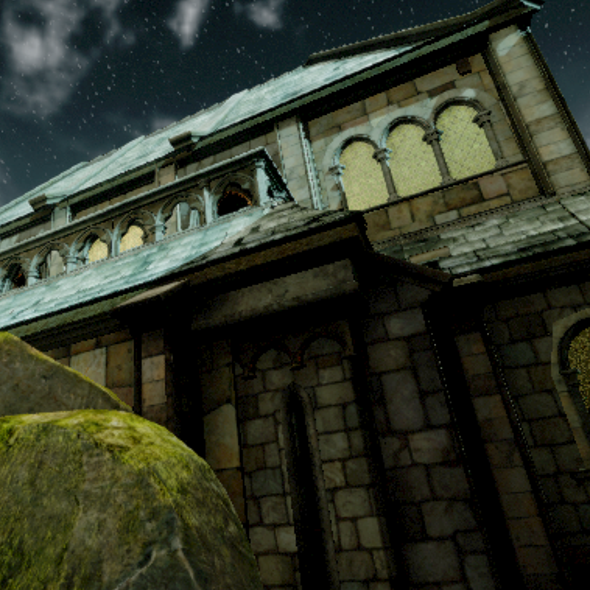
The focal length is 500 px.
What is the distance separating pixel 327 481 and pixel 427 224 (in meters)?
5.69

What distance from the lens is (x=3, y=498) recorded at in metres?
2.31

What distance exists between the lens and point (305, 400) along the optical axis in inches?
222

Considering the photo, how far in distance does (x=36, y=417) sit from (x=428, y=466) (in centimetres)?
398

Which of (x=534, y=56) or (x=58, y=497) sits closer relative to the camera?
(x=58, y=497)

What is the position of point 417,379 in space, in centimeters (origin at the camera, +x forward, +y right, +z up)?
(574, 130, -93)

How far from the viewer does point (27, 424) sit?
8.88 ft

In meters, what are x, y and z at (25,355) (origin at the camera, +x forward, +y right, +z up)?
(4.51, -2.63, -0.59)

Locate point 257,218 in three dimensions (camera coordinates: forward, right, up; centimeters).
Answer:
(735, -58, 112)

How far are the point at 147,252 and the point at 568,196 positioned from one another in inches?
264

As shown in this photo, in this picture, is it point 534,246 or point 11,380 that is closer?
point 11,380

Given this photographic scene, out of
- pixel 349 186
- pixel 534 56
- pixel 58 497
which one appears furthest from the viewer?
pixel 349 186

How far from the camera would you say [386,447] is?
5549 millimetres

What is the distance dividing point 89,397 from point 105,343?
7.63ft

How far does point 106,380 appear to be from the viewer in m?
6.50

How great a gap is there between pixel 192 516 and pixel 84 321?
5.08 meters

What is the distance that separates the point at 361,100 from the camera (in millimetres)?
11040

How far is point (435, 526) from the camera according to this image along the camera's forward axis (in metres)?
5.13

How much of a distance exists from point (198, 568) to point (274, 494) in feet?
11.3

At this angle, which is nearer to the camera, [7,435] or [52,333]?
[7,435]

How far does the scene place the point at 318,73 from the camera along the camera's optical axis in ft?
48.3

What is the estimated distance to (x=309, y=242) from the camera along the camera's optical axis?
591cm

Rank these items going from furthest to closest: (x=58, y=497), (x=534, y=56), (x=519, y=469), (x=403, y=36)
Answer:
(x=403, y=36) → (x=534, y=56) → (x=519, y=469) → (x=58, y=497)
